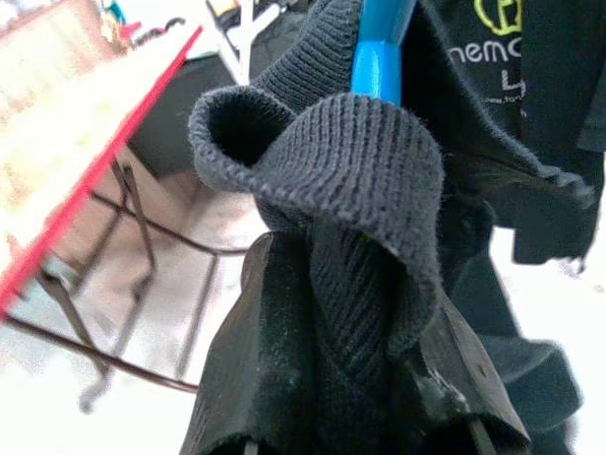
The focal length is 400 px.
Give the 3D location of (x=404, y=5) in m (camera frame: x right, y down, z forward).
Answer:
(0.020, -0.043, 0.076)

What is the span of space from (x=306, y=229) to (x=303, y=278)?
0.013 m

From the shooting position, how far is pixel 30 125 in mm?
935

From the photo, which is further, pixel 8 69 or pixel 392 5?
pixel 8 69

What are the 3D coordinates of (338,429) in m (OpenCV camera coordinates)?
(0.005, 0.030, 0.059)

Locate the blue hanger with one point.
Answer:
[380,47]

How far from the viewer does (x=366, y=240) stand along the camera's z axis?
6.0cm

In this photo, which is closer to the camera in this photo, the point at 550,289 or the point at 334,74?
the point at 334,74

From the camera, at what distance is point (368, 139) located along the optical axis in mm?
58

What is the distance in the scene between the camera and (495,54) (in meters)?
0.515

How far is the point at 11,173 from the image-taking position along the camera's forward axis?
0.715m

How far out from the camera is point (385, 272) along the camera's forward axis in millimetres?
61

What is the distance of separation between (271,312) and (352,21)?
0.198ft

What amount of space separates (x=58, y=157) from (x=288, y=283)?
0.732m

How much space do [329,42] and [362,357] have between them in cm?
6.3

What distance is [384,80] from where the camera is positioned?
7.6 cm

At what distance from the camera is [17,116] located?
3.642ft

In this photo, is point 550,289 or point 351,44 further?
point 550,289
